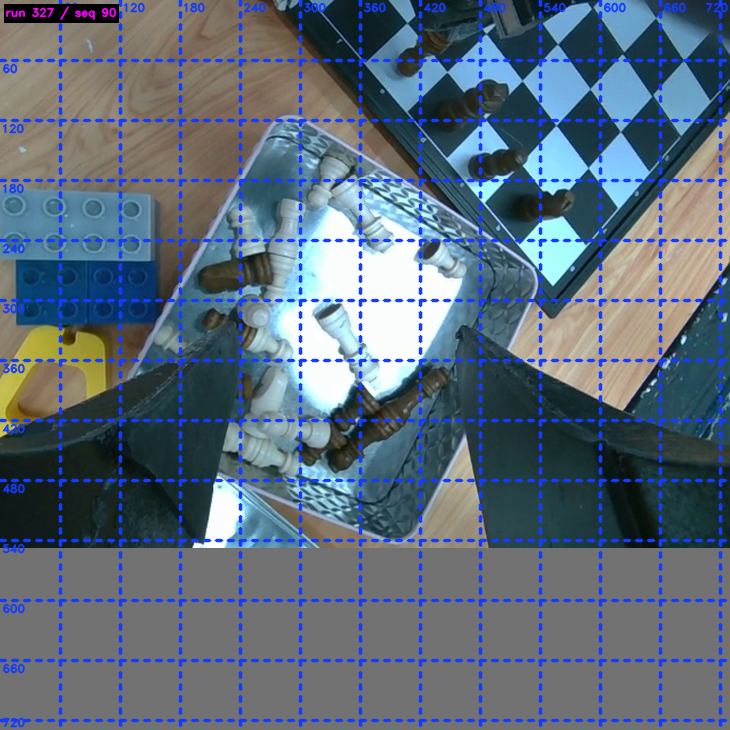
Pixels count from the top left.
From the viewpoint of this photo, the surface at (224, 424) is thirteen centimetres away.
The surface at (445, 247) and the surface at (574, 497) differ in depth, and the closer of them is the surface at (574, 497).
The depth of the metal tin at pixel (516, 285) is thirty centimetres.
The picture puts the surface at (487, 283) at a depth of thirty-two centimetres.
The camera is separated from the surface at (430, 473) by twenty-eight centimetres.
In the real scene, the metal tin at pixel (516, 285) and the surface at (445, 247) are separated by five centimetres, point to point.
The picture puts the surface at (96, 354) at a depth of twenty-five centimetres.
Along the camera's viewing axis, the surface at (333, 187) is twenty-eight centimetres out.
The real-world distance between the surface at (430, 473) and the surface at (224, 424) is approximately nineteen centimetres.
